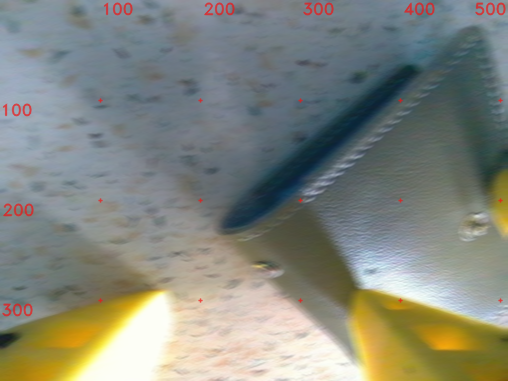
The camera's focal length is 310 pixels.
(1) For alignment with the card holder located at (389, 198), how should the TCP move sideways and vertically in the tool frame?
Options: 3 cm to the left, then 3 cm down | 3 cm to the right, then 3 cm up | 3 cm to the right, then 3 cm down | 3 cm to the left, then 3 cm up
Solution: 3 cm to the right, then 3 cm up
